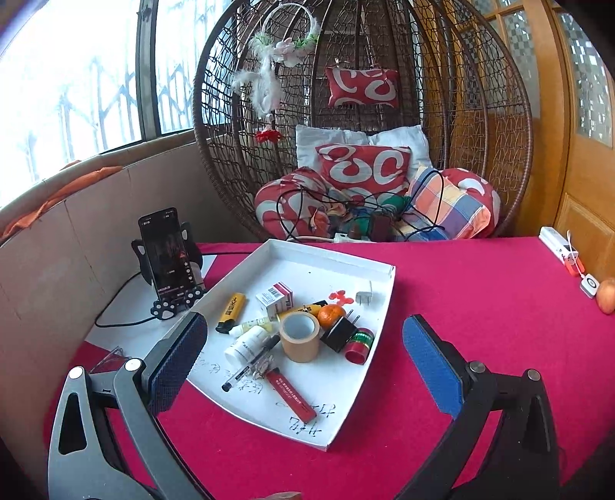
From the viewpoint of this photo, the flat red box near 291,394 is 23.2cm away.
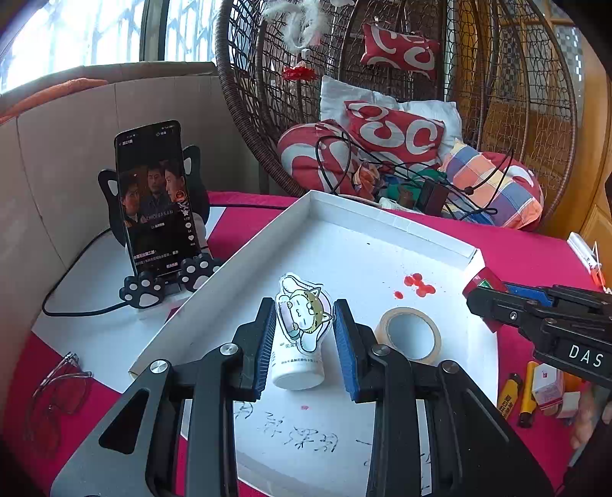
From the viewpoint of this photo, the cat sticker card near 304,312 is 11.7cm away.
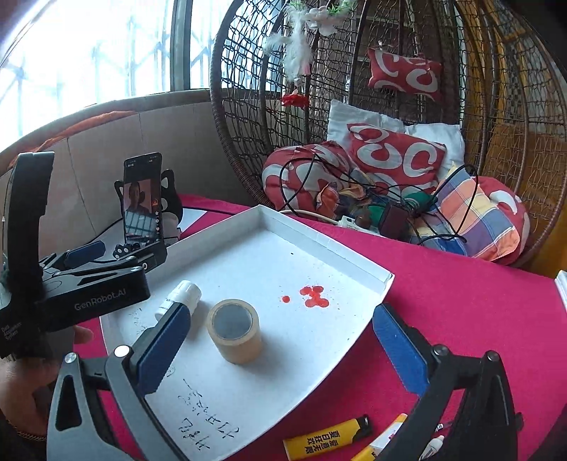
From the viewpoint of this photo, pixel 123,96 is 44.5cm away.
